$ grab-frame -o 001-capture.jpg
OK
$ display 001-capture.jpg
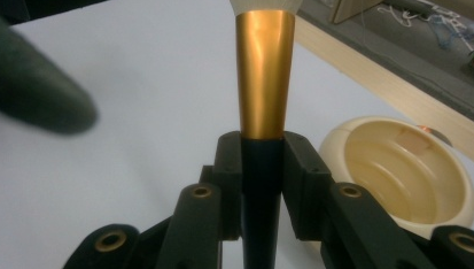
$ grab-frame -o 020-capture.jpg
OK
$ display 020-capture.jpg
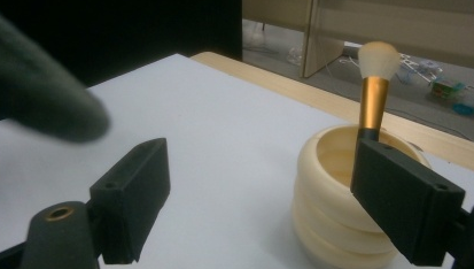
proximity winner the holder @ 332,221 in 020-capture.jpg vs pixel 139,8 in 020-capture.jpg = The holder @ 332,221 in 020-capture.jpg
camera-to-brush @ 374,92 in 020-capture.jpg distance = 21.1 cm
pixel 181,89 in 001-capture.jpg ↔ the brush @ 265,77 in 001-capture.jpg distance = 28.4 cm
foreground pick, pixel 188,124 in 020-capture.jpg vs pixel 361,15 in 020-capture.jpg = Pixel 188,124 in 020-capture.jpg
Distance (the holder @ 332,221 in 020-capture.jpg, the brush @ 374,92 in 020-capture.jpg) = 11.3 cm
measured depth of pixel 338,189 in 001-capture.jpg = 7.0 cm
